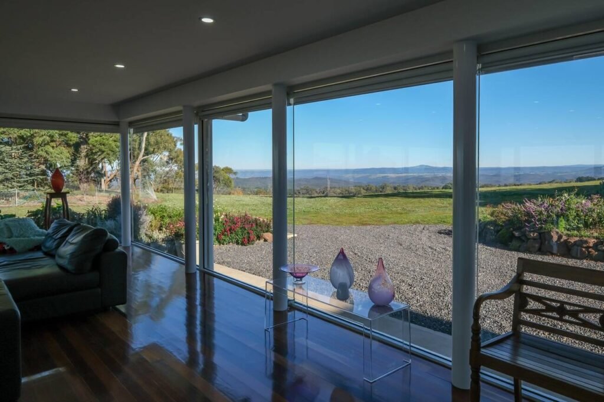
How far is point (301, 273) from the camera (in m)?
3.538
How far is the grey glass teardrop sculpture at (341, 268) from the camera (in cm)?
325.0
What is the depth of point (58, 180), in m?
6.432
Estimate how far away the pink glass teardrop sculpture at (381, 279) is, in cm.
296.1
